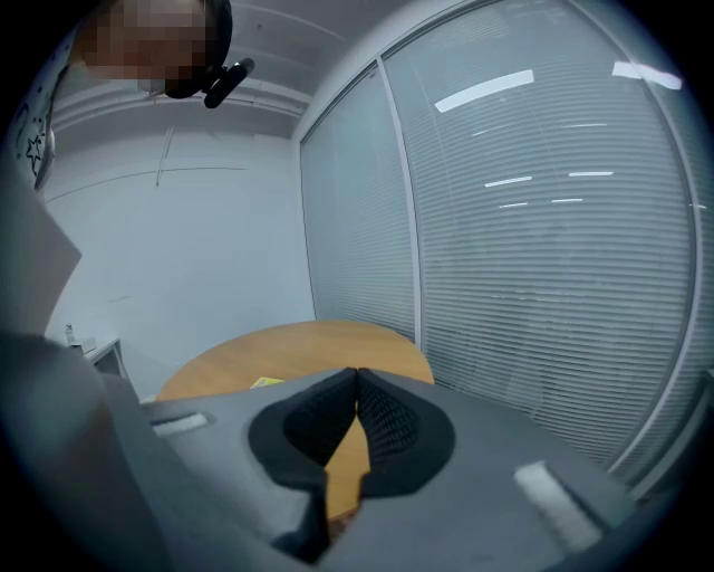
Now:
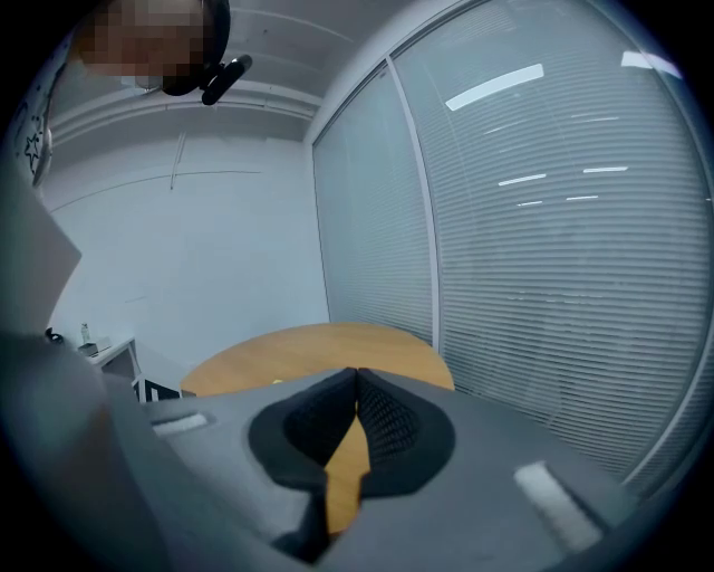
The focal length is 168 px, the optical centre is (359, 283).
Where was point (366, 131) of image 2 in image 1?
[354, 130]
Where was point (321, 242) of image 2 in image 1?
[307, 241]
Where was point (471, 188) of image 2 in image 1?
[454, 189]
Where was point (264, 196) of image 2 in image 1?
[251, 193]
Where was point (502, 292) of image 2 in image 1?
[483, 290]
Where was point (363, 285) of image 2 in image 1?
[348, 283]
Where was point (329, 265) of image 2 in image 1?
[315, 263]
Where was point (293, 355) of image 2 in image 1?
[279, 354]
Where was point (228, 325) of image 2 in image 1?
[213, 325]
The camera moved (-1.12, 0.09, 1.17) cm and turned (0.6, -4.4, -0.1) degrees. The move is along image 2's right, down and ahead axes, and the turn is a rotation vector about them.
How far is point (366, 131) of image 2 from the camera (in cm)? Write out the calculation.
Same point in image 1: (354, 130)
Lens distortion: too large to triangulate
Depth ≈ 86.3 cm
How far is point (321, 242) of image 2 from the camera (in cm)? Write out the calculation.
Same point in image 1: (307, 241)
Lens distortion: small
Without the rotation = (307, 241) rotated by (-0.6, 4.4, 0.1) degrees = (321, 244)
Shift in y = 244 - 242 = 2 px, too small to triangulate
Depth ≈ 151.2 cm
